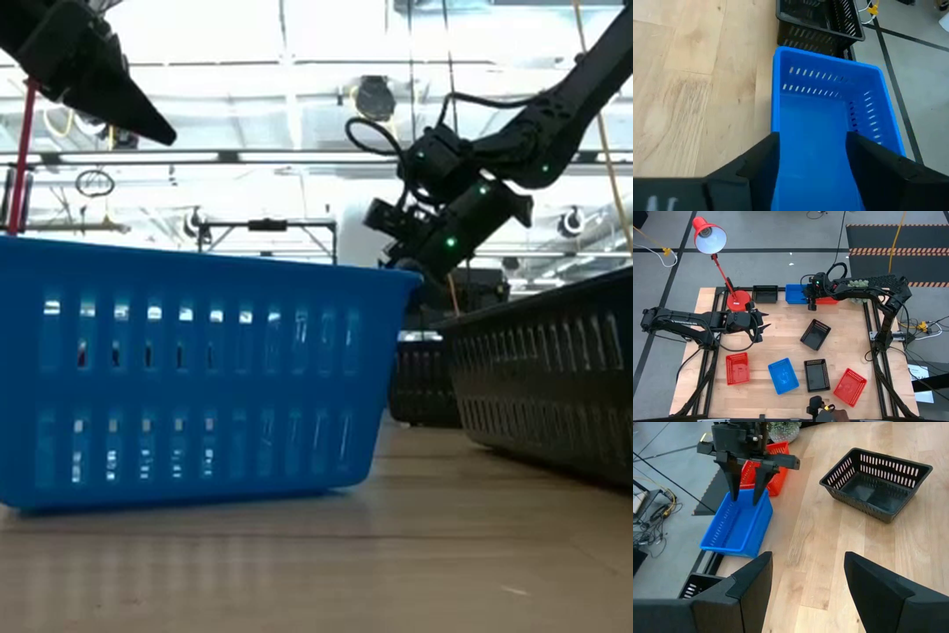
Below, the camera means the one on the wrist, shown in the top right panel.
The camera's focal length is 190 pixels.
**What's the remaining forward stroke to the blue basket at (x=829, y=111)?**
About 4.5 in along the axis.

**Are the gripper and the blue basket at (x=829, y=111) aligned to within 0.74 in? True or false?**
False

